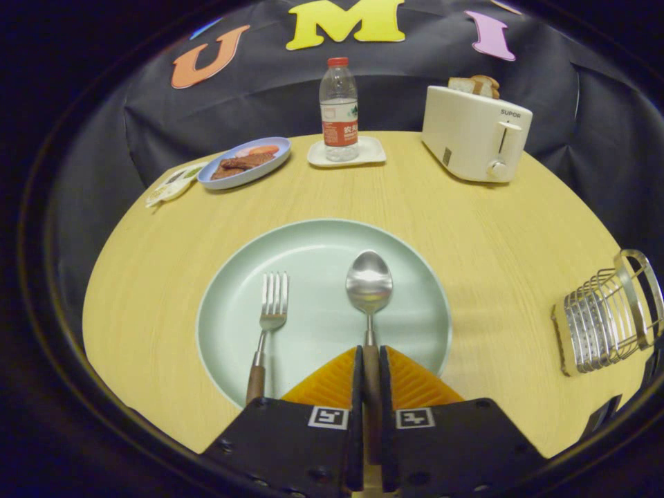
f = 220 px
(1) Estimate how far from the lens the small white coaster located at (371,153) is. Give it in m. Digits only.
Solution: 0.380
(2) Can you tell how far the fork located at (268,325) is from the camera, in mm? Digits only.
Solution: 167
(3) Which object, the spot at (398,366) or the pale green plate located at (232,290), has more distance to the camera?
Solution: pale green plate located at (232,290)
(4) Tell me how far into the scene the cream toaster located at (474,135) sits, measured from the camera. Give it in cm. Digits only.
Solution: 22.2
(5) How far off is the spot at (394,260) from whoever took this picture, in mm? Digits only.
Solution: 190
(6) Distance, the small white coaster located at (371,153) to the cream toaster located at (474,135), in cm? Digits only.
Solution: 20.0
